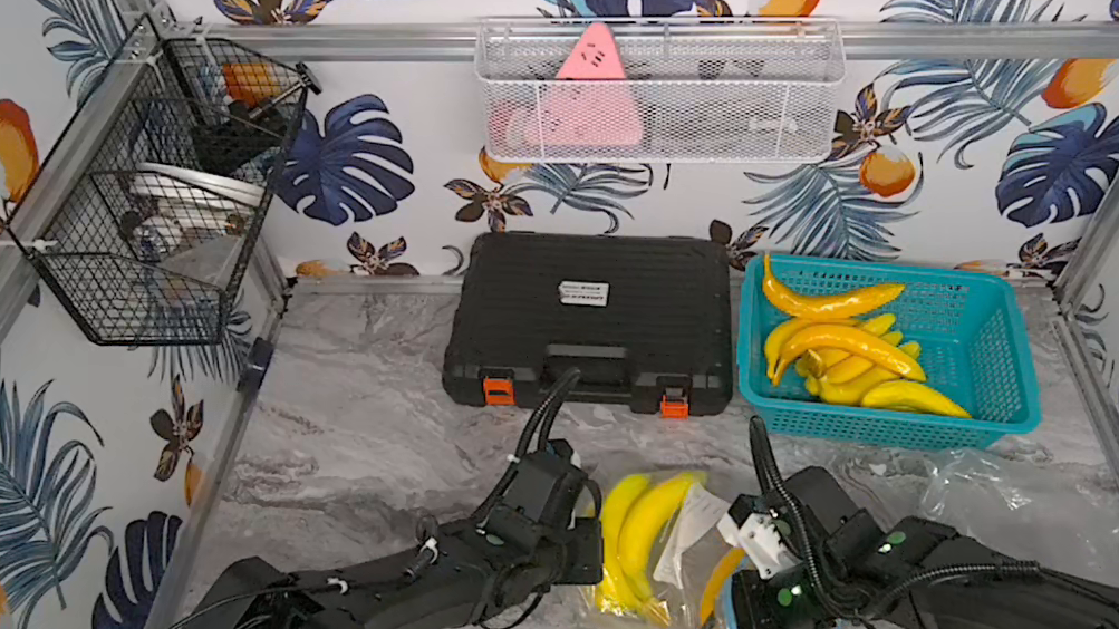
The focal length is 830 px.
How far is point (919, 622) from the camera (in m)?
0.622
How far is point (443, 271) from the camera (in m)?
1.280
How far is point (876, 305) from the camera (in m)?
1.130
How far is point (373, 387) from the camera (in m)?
1.125
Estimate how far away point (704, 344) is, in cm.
107.8
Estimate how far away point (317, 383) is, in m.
1.135
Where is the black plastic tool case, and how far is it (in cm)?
(582, 322), 110.3 cm
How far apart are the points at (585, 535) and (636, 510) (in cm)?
9.4
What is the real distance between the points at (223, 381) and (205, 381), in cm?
3.9
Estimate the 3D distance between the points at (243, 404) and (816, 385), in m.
0.784
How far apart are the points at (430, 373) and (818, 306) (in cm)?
53.5
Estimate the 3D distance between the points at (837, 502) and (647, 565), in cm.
25.8
